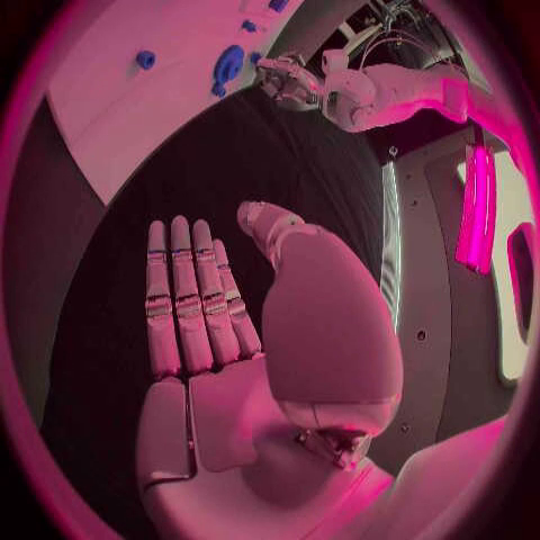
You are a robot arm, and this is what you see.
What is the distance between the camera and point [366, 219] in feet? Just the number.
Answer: 4.4
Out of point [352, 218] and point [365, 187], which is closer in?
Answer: point [352, 218]
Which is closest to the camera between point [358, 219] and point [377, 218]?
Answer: point [358, 219]
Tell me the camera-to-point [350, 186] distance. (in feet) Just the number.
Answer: 3.8
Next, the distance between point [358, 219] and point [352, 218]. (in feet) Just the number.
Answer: 0.4
